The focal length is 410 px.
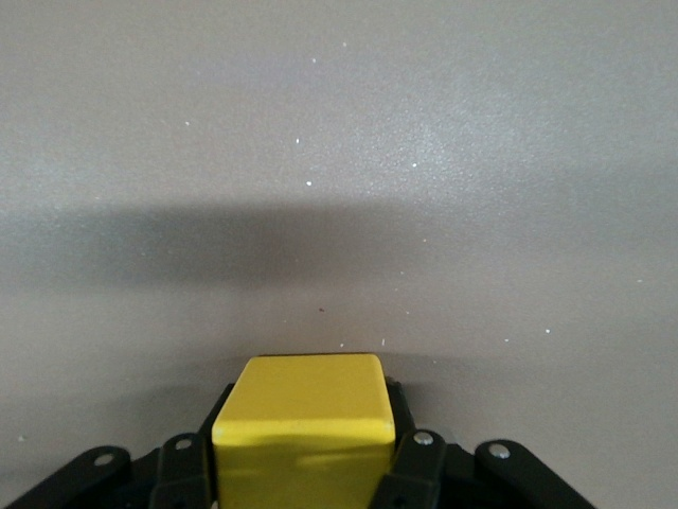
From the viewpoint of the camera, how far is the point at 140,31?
0.141 metres

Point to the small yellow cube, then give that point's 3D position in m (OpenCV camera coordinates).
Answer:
(305, 423), at (-0.010, 0.044, 0.108)

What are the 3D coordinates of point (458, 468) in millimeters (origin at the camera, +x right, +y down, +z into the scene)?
(31, 56, 107)

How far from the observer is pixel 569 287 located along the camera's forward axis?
15.4 cm

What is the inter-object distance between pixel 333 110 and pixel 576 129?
0.288ft

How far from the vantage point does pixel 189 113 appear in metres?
0.145

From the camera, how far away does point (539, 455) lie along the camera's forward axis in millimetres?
162

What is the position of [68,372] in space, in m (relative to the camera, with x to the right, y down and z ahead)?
(-0.106, 0.045, 0.157)

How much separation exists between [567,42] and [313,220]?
0.109 m

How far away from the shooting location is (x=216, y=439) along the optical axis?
0.108 m

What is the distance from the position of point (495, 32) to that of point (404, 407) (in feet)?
0.437

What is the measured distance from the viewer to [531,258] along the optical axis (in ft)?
0.499

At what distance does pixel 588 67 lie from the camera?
143 mm

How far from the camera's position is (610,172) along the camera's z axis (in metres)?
0.148

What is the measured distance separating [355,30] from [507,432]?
161 mm
